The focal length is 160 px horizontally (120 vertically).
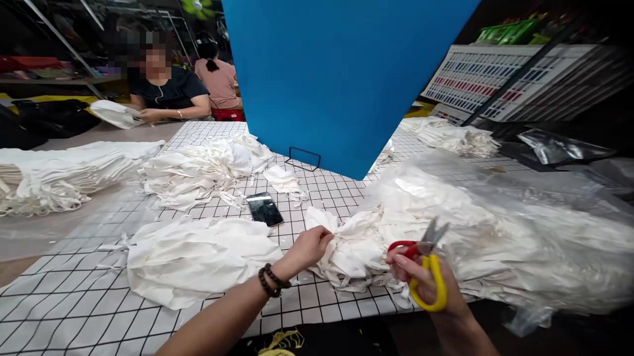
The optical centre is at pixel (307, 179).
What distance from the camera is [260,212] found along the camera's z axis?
0.478 metres

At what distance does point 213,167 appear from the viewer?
563 millimetres

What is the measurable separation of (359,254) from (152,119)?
1.297 meters

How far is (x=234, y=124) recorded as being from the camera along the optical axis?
992 mm

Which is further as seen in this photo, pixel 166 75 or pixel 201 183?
pixel 166 75

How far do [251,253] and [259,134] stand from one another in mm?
621

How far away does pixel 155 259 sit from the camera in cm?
34.0

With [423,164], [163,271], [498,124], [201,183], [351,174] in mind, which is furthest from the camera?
[498,124]

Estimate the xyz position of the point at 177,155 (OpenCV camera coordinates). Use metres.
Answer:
(-0.457, -0.112, 0.547)

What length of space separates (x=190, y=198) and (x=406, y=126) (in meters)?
1.353

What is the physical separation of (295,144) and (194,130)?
25.93 inches

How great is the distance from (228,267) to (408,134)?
128.3 cm

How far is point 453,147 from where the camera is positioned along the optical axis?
0.850 meters

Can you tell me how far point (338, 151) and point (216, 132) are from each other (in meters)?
0.747

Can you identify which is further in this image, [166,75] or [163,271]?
[166,75]

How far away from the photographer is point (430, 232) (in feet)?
0.719

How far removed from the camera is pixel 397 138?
97.3cm

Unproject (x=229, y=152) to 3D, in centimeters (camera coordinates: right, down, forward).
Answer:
(-29.4, -13.3, 58.6)

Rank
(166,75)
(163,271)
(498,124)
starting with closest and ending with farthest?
(163,271)
(166,75)
(498,124)

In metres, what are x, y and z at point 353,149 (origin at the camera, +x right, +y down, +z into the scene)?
(0.161, -0.138, 0.536)

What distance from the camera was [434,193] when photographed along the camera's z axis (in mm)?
444

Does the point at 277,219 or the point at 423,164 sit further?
the point at 423,164

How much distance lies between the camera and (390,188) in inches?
17.07
